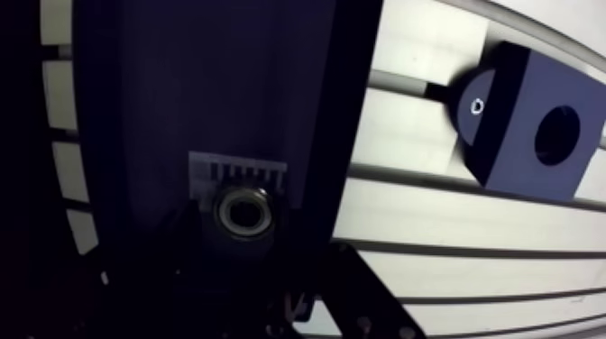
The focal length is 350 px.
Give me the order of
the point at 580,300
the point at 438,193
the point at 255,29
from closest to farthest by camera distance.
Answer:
1. the point at 255,29
2. the point at 438,193
3. the point at 580,300

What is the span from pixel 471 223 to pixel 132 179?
0.676ft

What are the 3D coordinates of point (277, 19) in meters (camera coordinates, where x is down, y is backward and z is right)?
(-0.069, -0.139, -0.010)

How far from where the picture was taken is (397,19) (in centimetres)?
14.3

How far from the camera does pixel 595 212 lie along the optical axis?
0.661 feet

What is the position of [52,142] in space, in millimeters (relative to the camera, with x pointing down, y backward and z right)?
(-23, -171, -151)

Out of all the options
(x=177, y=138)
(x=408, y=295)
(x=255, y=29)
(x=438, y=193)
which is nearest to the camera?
(x=255, y=29)

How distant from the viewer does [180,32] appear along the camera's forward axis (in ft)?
0.46

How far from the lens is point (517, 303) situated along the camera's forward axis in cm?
24.8

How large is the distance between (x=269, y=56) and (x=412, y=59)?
68 mm

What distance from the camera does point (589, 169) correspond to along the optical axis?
182 millimetres

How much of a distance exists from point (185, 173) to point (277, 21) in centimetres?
9.0

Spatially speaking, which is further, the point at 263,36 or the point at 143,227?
the point at 143,227

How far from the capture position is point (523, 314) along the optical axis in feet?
0.84

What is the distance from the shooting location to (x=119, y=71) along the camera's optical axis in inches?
5.76

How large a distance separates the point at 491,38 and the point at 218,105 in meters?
0.14

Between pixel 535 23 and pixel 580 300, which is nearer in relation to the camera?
pixel 535 23

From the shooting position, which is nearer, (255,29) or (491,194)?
(255,29)

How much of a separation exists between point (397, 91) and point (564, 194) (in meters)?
0.12

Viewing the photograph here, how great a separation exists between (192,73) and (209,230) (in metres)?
0.09

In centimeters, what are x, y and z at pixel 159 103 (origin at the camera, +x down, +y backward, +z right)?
(-3.7, -15.6, -6.8)

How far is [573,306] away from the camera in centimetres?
26.3

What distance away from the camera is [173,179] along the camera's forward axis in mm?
176
